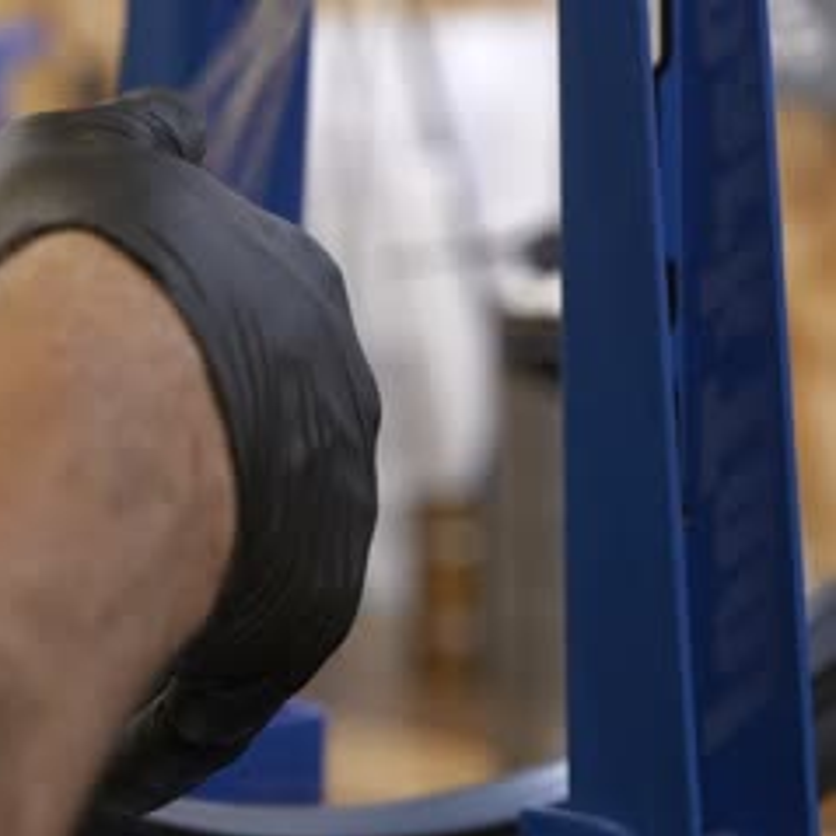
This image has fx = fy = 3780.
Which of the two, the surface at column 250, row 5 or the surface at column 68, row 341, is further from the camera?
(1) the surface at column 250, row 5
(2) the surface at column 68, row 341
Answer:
(1)
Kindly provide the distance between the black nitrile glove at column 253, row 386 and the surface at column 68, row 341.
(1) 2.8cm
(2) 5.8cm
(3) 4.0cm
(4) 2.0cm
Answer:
(3)
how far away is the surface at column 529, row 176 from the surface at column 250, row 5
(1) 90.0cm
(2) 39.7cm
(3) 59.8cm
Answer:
(1)
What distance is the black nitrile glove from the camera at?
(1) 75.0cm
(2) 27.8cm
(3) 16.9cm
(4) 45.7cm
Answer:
(1)
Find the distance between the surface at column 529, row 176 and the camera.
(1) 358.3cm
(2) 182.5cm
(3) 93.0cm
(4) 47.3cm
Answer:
(2)
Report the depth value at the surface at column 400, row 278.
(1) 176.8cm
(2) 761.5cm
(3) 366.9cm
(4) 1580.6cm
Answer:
(1)
